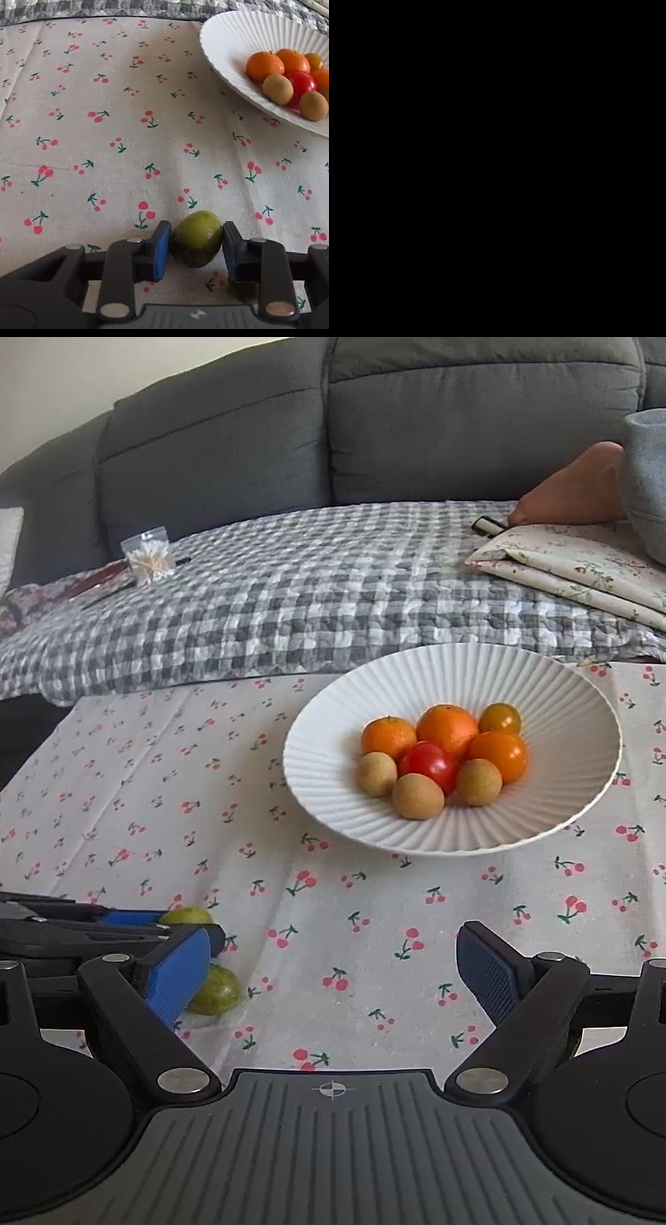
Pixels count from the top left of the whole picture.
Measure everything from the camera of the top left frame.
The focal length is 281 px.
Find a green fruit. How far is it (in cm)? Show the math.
Location: (197, 244)
Edge pixels: (177, 259), (219, 219)
Apparent size = √((219 - 177)² + (259 - 219)²) = 58 px
Real size ≈ 3.1 cm
Depth = focal length · real size / apparent size = 281 · 3.1 / 58 = 15.0 cm
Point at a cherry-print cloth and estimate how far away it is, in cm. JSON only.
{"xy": [88, 154], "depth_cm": 19.1}
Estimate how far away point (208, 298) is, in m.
0.147
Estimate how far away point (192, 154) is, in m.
0.207
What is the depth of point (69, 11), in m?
0.284
